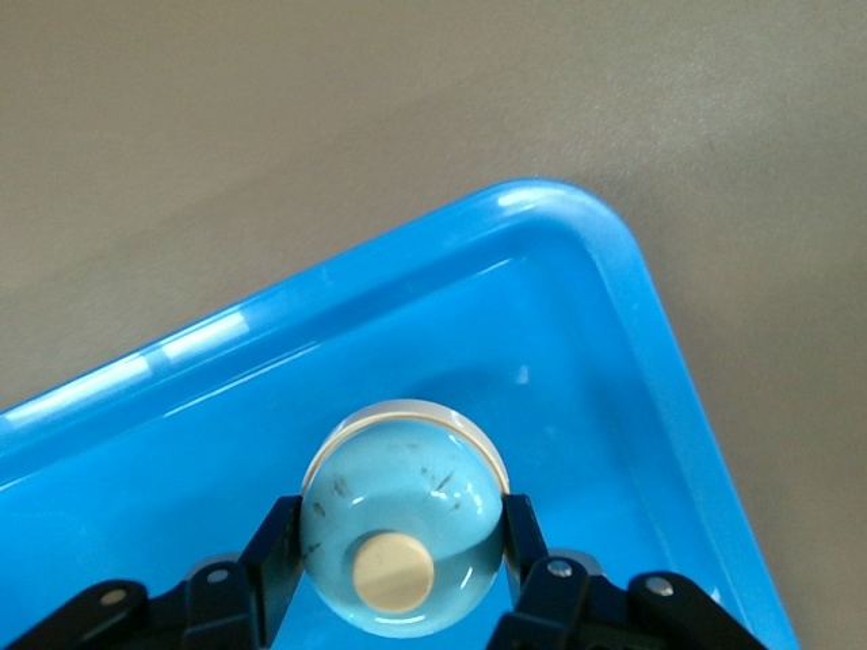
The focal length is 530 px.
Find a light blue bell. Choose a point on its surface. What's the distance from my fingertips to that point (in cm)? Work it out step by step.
Where the fingertips would meet: at (402, 517), depth ≈ 16.4 cm
Light blue bell: at (404, 522), depth ≈ 12.9 cm
Forward = object depth - fingertip depth = 12.9 - 16.4 = -3.5 cm
Right of the fingertips ≈ 0.3 cm
Down from the fingertips ≈ -1.2 cm
Total distance = √(forward² + right² + down²) = √((-3.5)² + 0.3² + (-1.2)²) = 3.7 cm
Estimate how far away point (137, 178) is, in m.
0.193
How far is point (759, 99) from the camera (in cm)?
18.4
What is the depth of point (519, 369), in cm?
19.4
